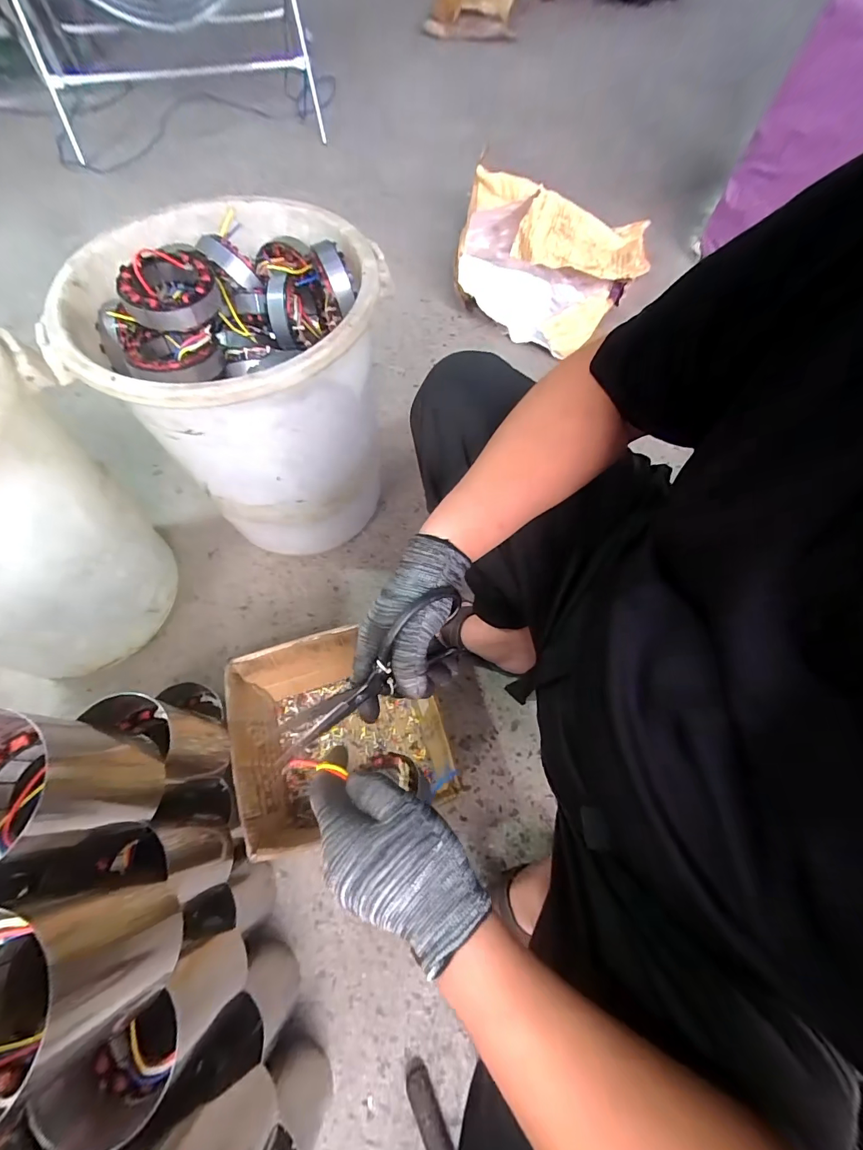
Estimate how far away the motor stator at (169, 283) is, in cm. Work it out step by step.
Edges: (116, 289), (220, 289)
Physical size ≈ 13.5 cm
Size in pixels = 220 − 116 = 104 px
Focal length ≈ 440 px
Depth = focal length × physical size ÷ size in pixels = 440 × 13.5 ÷ 104 = 57.1 cm
